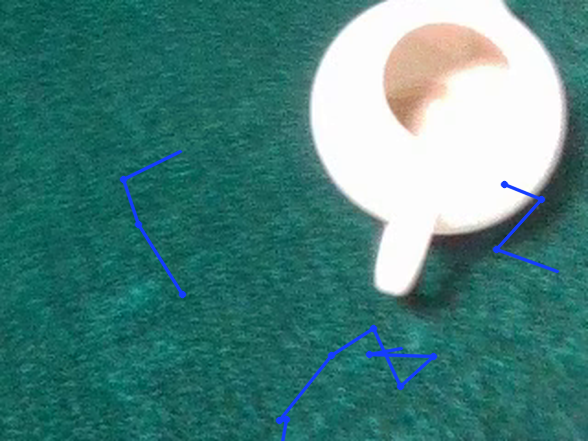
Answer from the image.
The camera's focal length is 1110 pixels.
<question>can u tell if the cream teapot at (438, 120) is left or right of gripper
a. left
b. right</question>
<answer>b. right</answer>
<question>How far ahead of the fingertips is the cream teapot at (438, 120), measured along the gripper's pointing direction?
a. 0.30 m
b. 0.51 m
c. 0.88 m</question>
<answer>a. 0.30 m</answer>
